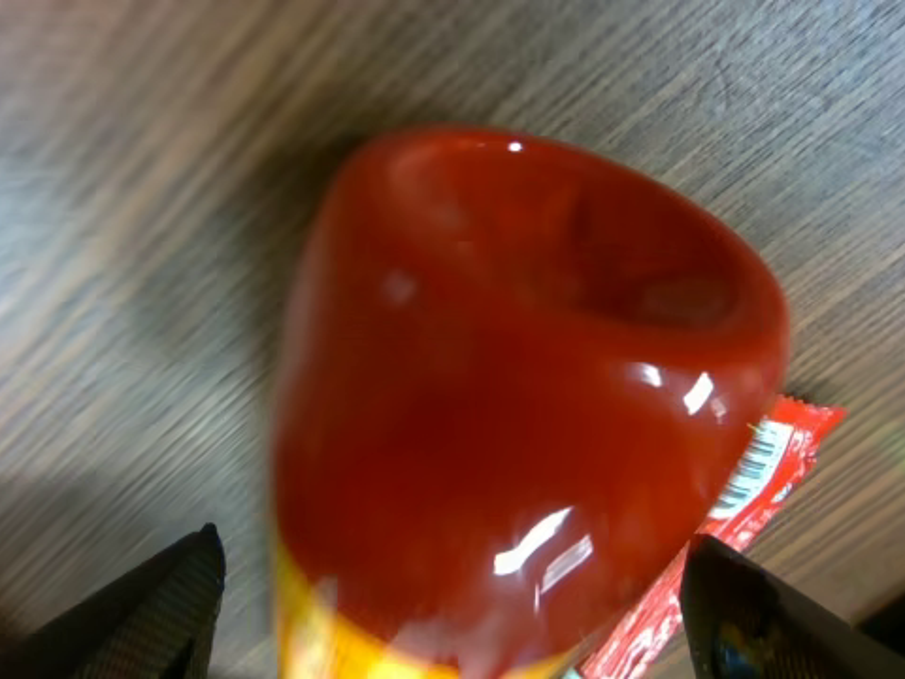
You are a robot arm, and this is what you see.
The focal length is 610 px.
sideways move to the packet - right 8.9 centimeters
depth reading for the packet - 16.6 centimeters
